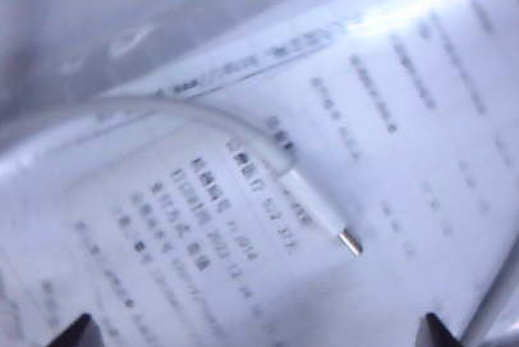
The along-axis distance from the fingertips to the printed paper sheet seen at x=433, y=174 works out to 5 centimeters.
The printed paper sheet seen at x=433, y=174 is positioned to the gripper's right.
